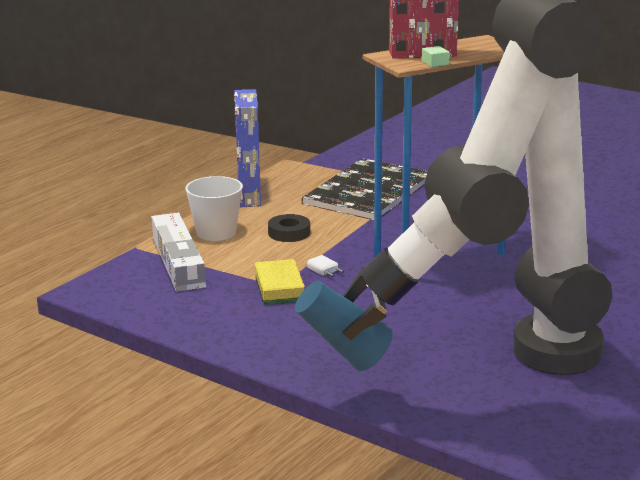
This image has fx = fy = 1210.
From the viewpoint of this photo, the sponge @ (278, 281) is 6 ft away.
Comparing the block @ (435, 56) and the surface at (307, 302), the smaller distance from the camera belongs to the surface at (307, 302).
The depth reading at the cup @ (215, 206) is 6 ft.
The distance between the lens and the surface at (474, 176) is 4 ft.
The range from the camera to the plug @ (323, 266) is 6 ft.
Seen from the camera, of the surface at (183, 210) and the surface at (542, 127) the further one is the surface at (183, 210).
